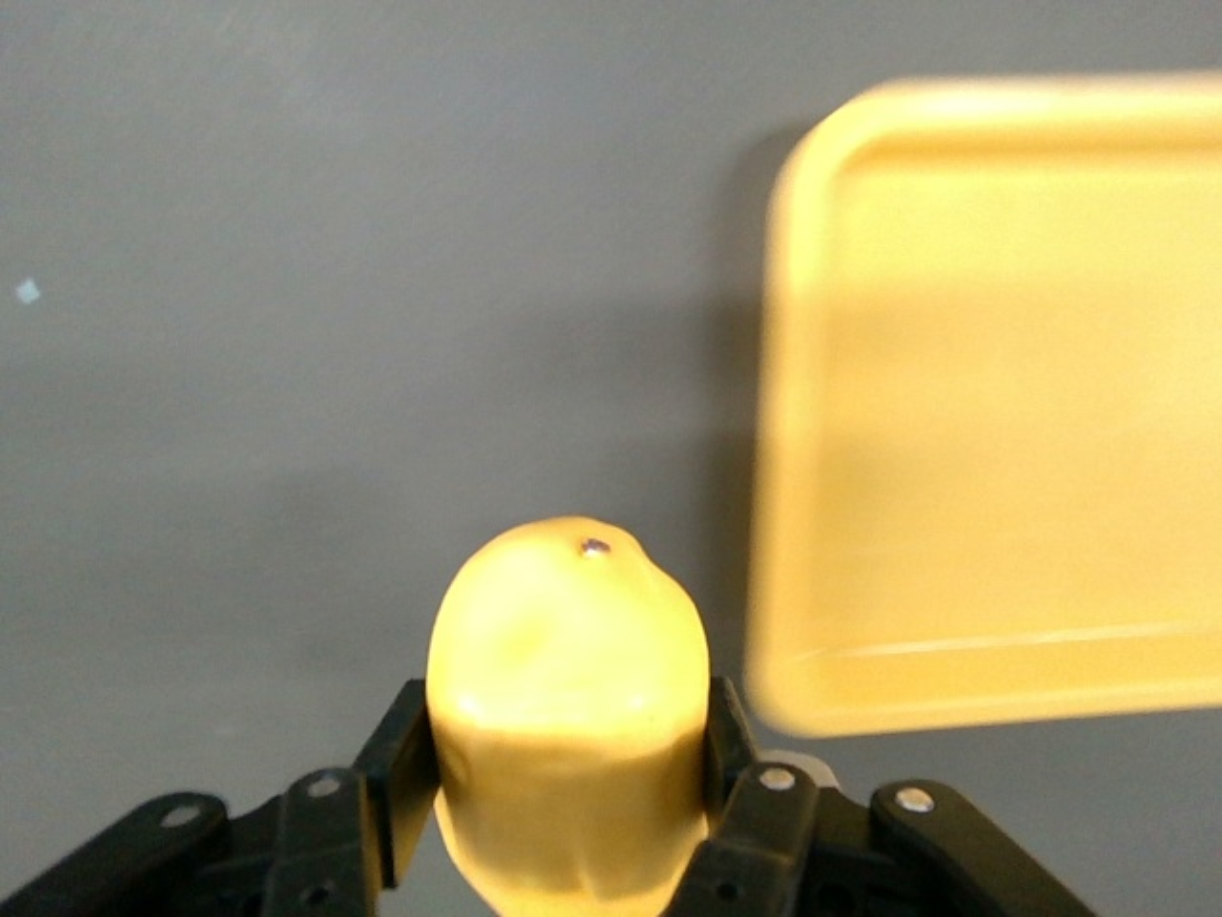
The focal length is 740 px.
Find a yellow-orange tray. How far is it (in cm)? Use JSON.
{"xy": [986, 543], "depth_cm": 33.4}
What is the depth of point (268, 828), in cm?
11.2
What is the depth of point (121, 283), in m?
0.270
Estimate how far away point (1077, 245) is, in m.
0.290
